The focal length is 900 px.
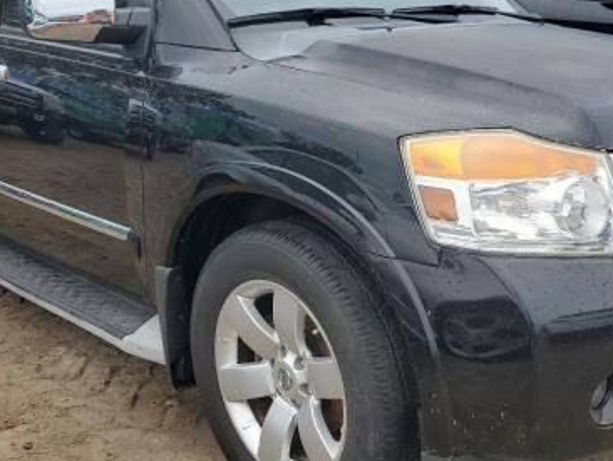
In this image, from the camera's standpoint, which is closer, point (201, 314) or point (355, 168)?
point (355, 168)

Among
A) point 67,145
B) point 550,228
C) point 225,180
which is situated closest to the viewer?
point 550,228

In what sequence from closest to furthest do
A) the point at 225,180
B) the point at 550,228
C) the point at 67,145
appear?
the point at 550,228 < the point at 225,180 < the point at 67,145

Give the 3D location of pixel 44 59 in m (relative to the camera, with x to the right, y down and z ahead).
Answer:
(-0.89, -0.58, 3.06)

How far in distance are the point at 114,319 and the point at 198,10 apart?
1053 mm

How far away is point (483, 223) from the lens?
6.30 ft

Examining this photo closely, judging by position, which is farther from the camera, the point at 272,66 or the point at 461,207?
the point at 272,66

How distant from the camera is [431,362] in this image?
1.94 metres

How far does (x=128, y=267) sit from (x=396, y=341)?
1.16 metres

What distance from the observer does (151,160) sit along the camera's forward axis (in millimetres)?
2590

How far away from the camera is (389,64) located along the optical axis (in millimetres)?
2307

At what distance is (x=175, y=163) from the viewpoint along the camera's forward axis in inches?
98.5

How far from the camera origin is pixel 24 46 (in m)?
3.17

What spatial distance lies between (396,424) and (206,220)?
84cm

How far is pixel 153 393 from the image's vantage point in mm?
3248

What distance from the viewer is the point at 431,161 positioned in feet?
6.44

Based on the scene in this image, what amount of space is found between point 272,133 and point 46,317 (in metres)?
2.12

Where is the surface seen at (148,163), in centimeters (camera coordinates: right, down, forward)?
(-46, -19, 260)

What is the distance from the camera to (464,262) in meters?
1.89

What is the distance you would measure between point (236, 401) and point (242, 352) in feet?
0.44

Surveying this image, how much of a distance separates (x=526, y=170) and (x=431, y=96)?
324mm

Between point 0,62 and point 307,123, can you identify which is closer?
point 307,123

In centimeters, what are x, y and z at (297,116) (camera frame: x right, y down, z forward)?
(-2, -28, 219)
